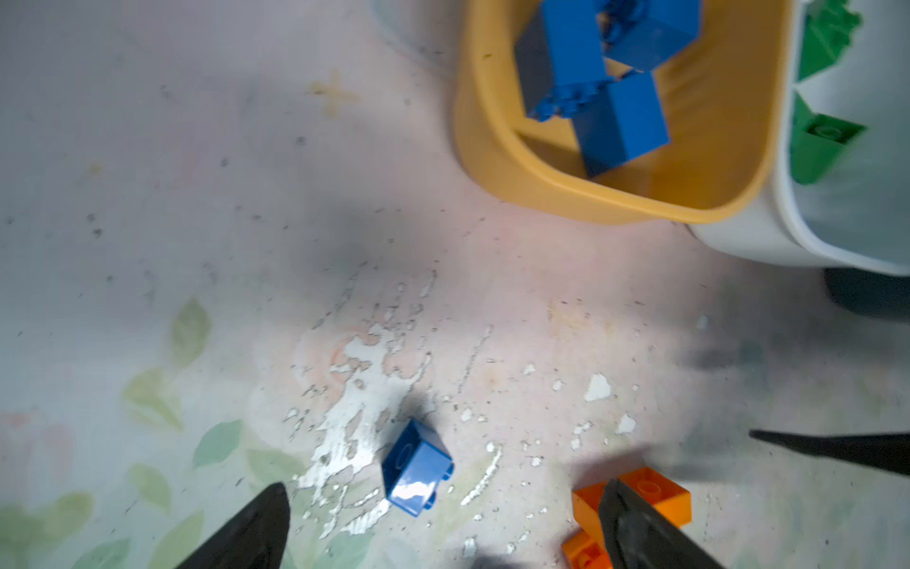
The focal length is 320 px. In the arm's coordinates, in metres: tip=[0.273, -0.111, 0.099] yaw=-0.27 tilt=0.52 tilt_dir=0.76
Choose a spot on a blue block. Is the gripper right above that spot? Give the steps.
Blue block: pixel (418, 465)
Where the gripper would land: (395, 400)
Gap right in the picture ≈ 0.007 m
Gap up in the picture ≈ -0.021 m
Picture right, in the arm's axes = (cos(yaw), sin(yaw)) = (cos(-0.27), sin(-0.27)) = (0.964, -0.267)
Picture up, in the arm's axes = (-sin(yaw), cos(yaw)) = (0.267, 0.964)
Move = gap right · picture right + gap up · picture up = 0.007 · (0.964, -0.267) + (-0.021) · (0.267, 0.964) = (0.001, -0.022) m
Target = tip + move = (0.273, -0.111) + (0.001, -0.022) = (0.274, -0.133) m
Length of the move = √(0.001² + (-0.022)²) = 0.022 m
Lined up (within 0.02 m)? 0.022 ≥ 0.02, so no
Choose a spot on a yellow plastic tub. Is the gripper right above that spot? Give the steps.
Yellow plastic tub: pixel (696, 180)
Where the gripper would land: (395, 400)
Gap right in the picture ≈ 0.169 m
Gap up in the picture ≈ 0.117 m
Picture right, in the arm's axes = (cos(yaw), sin(yaw)) = (cos(-0.27), sin(-0.27)) = (0.964, -0.267)
Picture up, in the arm's axes = (-sin(yaw), cos(yaw)) = (0.267, 0.964)
Move = gap right · picture right + gap up · picture up = 0.169 · (0.964, -0.267) + 0.117 · (0.267, 0.964) = (0.194, 0.068) m
Target = tip + move = (0.273, -0.111) + (0.194, 0.068) = (0.467, -0.043) m
Length of the move = √(0.194² + 0.068²) = 0.206 m
Lined up (within 0.02 m)? 0.206 ≥ 0.02, so no
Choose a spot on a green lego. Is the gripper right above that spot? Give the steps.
Green lego: pixel (826, 46)
Where the gripper would land: (395, 400)
Gap right in the picture ≈ 0.263 m
Gap up in the picture ≈ 0.200 m
Picture right, in the arm's axes = (cos(yaw), sin(yaw)) = (cos(-0.27), sin(-0.27)) = (0.964, -0.267)
Picture up, in the arm's axes = (-sin(yaw), cos(yaw)) = (0.267, 0.964)
Move = gap right · picture right + gap up · picture up = 0.263 · (0.964, -0.267) + 0.200 · (0.267, 0.964) = (0.307, 0.123) m
Target = tip + move = (0.273, -0.111) + (0.307, 0.123) = (0.580, 0.012) m
Length of the move = √(0.307² + 0.123²) = 0.331 m
Lined up (within 0.02 m)? 0.331 ≥ 0.02, so no
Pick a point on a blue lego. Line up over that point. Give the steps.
Blue lego: pixel (621, 127)
Where the gripper would land: (395, 400)
Gap right in the picture ≈ 0.118 m
Gap up in the picture ≈ 0.141 m
Picture right, in the arm's axes = (cos(yaw), sin(yaw)) = (cos(-0.27), sin(-0.27)) = (0.964, -0.267)
Picture up, in the arm's axes = (-sin(yaw), cos(yaw)) = (0.267, 0.964)
Move = gap right · picture right + gap up · picture up = 0.118 · (0.964, -0.267) + 0.141 · (0.267, 0.964) = (0.151, 0.104) m
Target = tip + move = (0.273, -0.111) + (0.151, 0.104) = (0.424, -0.007) m
Length of the move = √(0.151² + 0.104²) = 0.183 m
Lined up already (within 0.02 m)? 0.183 ≥ 0.02, so no
